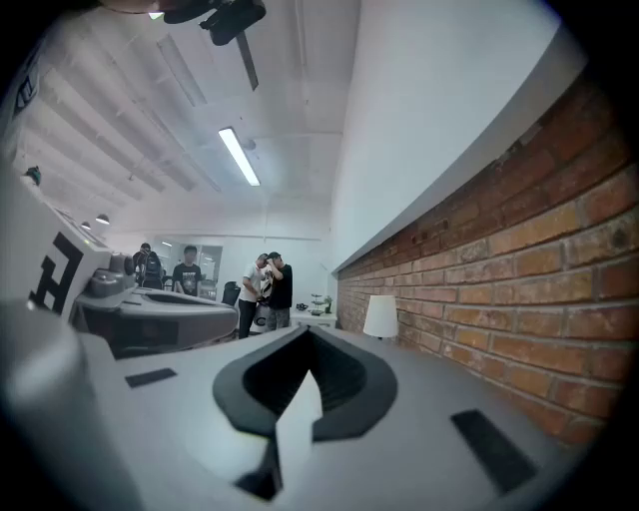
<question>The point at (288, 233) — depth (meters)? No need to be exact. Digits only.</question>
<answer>3.13</answer>
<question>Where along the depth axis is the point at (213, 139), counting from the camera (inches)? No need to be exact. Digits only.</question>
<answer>70</answer>
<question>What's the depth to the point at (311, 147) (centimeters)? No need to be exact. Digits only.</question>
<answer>203</answer>
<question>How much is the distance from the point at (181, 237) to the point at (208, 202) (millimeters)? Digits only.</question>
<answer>1186</answer>
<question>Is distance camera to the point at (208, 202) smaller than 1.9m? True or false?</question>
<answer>False.</answer>
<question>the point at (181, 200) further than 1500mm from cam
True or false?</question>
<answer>True.</answer>
